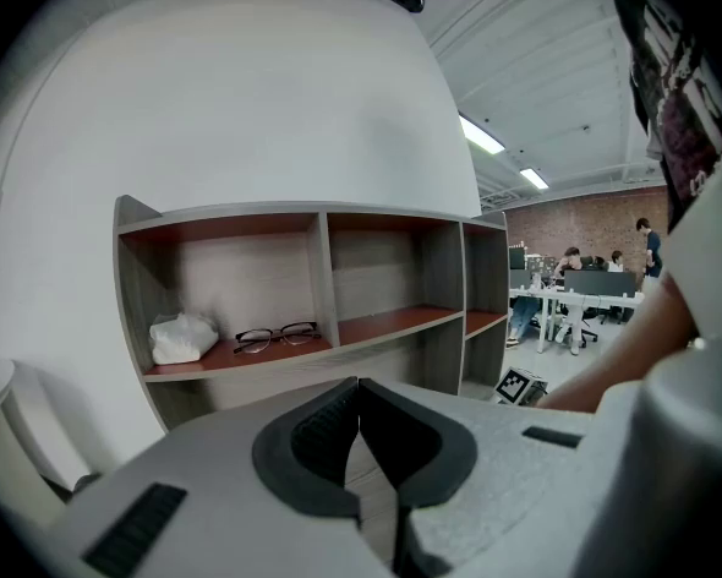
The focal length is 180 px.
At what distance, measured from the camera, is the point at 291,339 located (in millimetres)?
301

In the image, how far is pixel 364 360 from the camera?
0.446m

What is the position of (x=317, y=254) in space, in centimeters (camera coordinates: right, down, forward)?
(-6.9, -5.6, 28.6)

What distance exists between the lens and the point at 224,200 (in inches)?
11.47

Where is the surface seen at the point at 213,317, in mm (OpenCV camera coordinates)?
(-286, 56, 298)

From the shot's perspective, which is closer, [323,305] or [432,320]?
[323,305]

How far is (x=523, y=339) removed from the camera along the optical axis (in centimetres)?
212.0

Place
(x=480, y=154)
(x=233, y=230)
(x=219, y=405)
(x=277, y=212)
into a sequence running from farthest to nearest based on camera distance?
(x=480, y=154), (x=219, y=405), (x=233, y=230), (x=277, y=212)

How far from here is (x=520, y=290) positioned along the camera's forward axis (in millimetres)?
1919

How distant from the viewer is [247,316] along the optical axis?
32.7cm

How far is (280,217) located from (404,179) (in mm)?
375

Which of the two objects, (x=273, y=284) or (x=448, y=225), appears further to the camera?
(x=448, y=225)

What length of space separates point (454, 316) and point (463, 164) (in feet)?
1.925

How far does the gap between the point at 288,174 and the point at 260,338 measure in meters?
0.336

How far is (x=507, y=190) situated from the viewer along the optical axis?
3.249 m

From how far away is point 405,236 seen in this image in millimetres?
475

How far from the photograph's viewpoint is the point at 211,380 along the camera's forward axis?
0.967 feet

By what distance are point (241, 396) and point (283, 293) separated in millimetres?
249

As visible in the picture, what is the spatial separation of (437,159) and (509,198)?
199.52 inches

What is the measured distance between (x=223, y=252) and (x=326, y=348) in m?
0.266

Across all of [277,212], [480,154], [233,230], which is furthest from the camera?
[480,154]

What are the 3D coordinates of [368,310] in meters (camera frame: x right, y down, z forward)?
(0.019, 0.051, 0.440)

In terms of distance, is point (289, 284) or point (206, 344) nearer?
point (206, 344)
